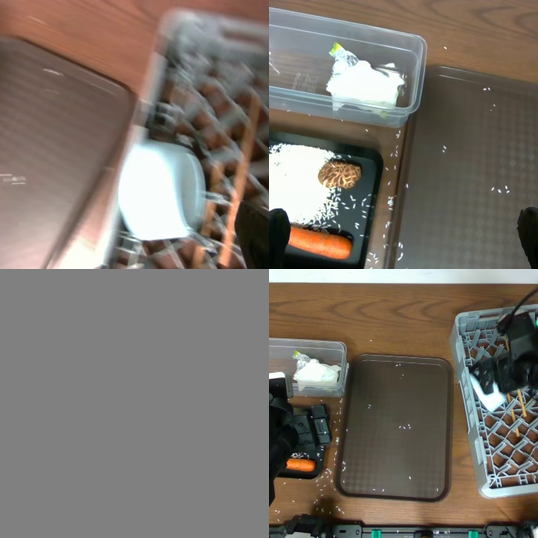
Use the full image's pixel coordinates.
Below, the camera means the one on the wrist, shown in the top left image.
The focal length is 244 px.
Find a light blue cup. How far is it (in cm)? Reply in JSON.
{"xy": [160, 188], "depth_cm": 24.4}
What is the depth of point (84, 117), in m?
0.395
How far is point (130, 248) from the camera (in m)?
0.334
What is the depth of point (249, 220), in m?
0.083
